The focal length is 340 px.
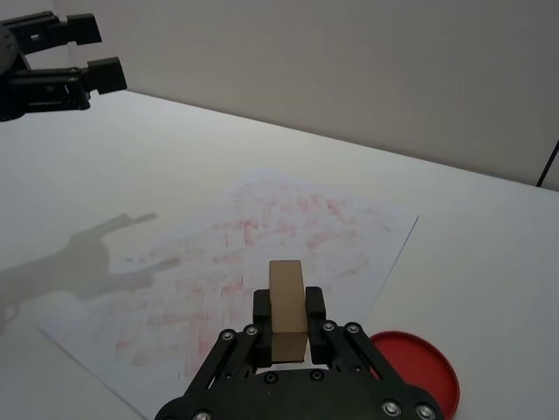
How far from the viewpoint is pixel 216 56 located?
609 millimetres

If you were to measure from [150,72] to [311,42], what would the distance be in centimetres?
36.6

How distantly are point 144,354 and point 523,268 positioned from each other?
33.3 cm

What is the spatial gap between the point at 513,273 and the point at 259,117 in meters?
0.460

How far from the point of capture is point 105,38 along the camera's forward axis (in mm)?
716

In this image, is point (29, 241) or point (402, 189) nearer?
point (29, 241)

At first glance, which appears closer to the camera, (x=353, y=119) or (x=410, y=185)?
(x=410, y=185)

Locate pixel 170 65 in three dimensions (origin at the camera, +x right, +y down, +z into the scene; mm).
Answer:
(-216, -283, 667)

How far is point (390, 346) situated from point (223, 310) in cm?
12.5

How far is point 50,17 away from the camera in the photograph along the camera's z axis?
256 mm

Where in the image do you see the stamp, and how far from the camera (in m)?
(286, 306), 0.160 m

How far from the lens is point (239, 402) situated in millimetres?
101

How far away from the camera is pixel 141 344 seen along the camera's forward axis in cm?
23.7

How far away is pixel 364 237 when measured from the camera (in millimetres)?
344

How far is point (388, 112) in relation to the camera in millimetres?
508

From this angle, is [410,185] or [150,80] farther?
[150,80]

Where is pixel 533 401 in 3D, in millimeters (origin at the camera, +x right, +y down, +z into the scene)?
(158, 120, 214)

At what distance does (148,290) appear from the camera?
278 millimetres
